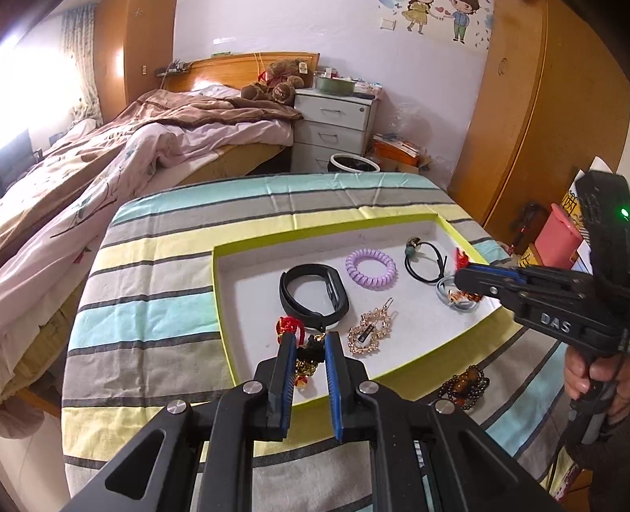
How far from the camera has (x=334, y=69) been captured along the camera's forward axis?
130.7cm

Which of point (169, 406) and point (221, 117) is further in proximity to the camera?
point (221, 117)

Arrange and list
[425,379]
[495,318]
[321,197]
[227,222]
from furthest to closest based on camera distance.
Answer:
[321,197]
[227,222]
[495,318]
[425,379]

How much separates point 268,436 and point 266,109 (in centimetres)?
133.8

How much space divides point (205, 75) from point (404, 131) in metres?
1.591

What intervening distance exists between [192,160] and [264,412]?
2.829 ft

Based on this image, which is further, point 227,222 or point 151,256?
point 227,222

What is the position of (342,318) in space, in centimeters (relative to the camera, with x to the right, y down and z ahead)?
(2.4, 5.3, 20.5)

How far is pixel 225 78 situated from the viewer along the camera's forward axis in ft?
4.817

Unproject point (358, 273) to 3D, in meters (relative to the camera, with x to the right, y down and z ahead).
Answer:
(0.042, 0.017, 0.236)

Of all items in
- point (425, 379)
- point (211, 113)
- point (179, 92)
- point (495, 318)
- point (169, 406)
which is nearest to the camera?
point (169, 406)

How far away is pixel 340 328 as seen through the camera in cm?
19.7

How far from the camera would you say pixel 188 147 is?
2.363 feet

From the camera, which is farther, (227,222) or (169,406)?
(227,222)

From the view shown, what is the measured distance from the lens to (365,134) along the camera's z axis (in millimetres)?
1159

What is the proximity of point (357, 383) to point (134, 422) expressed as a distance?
0.162 meters

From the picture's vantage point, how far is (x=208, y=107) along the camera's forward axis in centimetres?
101.6

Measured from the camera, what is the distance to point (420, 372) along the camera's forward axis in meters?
0.174

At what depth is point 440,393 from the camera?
0.523 feet

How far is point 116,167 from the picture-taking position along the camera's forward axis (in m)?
0.454

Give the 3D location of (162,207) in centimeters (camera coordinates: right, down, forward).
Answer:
(-21.8, -7.4, 30.6)

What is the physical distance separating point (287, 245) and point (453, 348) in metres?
0.188

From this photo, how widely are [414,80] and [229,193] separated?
152.8 cm
